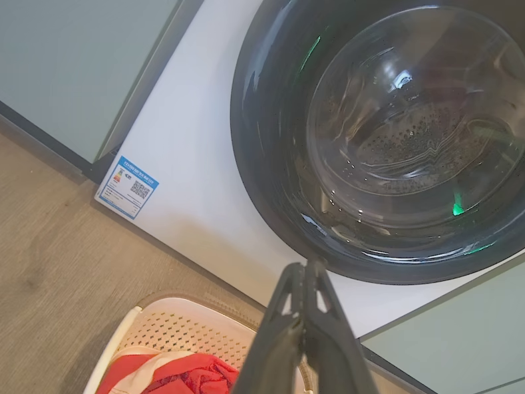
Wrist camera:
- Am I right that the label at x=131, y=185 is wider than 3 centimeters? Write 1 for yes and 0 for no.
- 1
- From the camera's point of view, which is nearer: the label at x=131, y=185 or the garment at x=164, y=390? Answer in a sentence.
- Weighing the label at x=131, y=185 against the garment at x=164, y=390 for camera distance, the nearer is the garment.
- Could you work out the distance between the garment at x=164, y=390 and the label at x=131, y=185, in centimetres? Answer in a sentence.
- Measured in 3D, the distance from the garment at x=164, y=390 to the label at x=131, y=185 is 32.4 centimeters.
